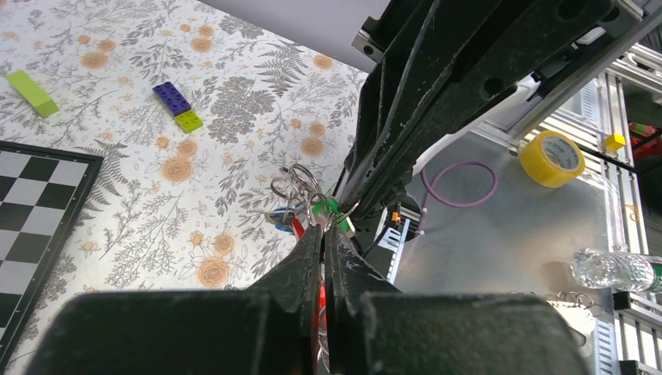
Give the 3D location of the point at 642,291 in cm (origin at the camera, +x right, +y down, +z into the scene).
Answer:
(50.9, 16.4, 54.6)

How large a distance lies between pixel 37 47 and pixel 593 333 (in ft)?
3.362

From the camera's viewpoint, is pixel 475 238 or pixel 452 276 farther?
pixel 475 238

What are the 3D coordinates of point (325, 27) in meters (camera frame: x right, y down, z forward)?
(-0.013, -0.326, 0.668)

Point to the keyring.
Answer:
[301, 182]

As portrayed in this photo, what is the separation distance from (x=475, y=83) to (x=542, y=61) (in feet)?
0.076

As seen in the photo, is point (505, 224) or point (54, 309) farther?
point (505, 224)

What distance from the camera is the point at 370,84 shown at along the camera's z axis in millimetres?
178

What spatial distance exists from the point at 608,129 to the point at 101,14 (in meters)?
1.111

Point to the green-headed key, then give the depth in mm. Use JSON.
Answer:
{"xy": [333, 209], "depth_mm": 160}

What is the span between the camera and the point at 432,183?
59.7 cm

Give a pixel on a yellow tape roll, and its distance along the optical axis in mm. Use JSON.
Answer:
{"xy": [551, 158], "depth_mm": 643}

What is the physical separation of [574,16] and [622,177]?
814 millimetres

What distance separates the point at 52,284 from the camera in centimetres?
40.5

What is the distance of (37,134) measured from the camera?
0.488 meters

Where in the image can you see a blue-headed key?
(284, 227)

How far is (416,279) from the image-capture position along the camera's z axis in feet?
1.665

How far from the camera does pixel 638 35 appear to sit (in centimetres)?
48.1

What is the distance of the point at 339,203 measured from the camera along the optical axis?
0.157 m

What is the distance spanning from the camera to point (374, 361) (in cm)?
3.1

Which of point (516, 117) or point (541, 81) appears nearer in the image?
point (541, 81)

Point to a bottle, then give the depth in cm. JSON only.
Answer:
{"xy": [617, 269], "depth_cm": 52.3}
